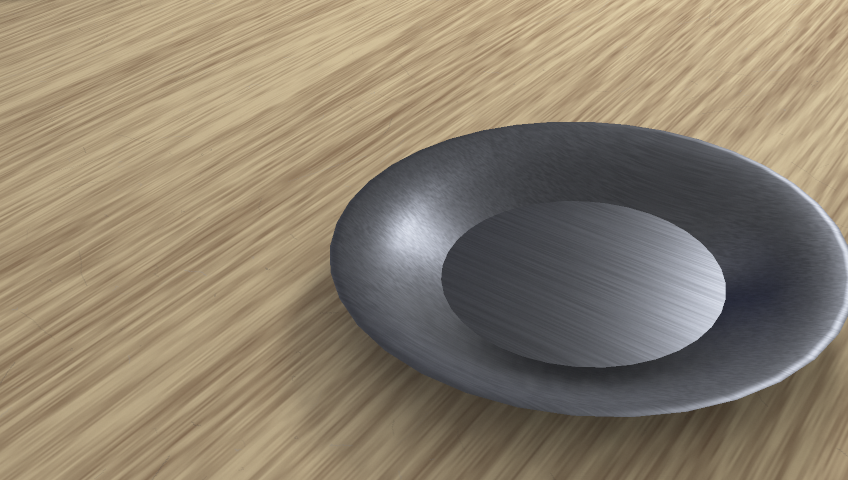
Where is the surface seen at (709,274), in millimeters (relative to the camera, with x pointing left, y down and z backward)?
(-99, 12, -333)

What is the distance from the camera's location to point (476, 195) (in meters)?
0.375

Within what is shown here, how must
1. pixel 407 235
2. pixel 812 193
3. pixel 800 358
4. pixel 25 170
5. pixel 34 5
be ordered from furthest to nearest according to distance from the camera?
1. pixel 34 5
2. pixel 25 170
3. pixel 812 193
4. pixel 407 235
5. pixel 800 358

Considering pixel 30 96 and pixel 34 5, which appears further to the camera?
pixel 34 5

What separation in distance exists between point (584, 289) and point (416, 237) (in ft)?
0.210

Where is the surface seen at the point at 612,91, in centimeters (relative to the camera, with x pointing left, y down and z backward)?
(-9.2, -7.2, -46.7)

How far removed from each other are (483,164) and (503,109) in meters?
0.079

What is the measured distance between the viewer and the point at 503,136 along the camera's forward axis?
0.394m

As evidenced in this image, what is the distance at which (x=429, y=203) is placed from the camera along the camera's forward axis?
0.366 meters

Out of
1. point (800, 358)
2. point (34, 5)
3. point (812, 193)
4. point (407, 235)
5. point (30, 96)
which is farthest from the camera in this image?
point (34, 5)

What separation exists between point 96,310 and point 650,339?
190mm

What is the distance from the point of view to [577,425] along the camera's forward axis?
0.281 meters

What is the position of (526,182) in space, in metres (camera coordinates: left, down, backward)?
(-0.041, -0.023, -0.382)

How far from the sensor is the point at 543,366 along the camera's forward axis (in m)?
0.294

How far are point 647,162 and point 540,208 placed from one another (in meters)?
0.048

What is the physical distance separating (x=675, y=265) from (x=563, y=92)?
15.4 cm

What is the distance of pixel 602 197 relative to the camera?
1.235 ft

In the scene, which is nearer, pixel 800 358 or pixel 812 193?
pixel 800 358

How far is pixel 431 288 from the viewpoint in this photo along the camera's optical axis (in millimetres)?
330

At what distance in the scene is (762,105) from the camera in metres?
0.448

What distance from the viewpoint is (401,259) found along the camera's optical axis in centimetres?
33.7

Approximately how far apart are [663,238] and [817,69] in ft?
0.610
